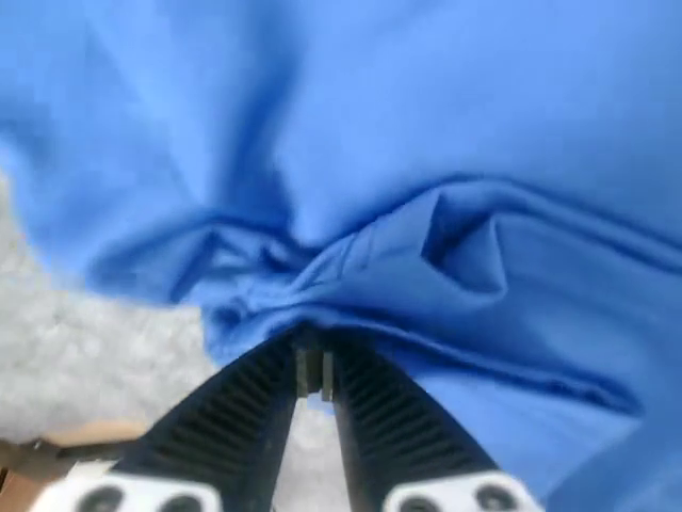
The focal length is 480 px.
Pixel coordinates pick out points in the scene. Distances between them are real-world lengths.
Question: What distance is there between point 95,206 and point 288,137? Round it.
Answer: 4 centimeters

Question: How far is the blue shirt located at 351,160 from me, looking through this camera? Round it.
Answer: 10 centimeters

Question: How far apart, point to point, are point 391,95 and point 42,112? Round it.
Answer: 7 centimeters

